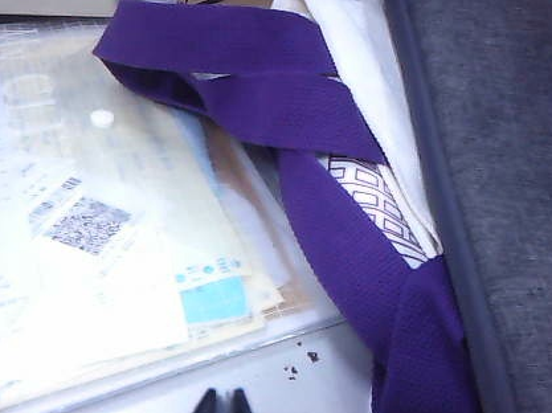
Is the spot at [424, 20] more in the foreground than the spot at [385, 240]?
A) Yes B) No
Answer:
B
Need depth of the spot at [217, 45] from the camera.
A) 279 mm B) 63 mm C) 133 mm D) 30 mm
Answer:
A
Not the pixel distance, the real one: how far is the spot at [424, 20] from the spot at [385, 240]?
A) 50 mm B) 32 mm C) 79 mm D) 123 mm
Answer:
D
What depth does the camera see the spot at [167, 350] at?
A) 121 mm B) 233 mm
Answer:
B
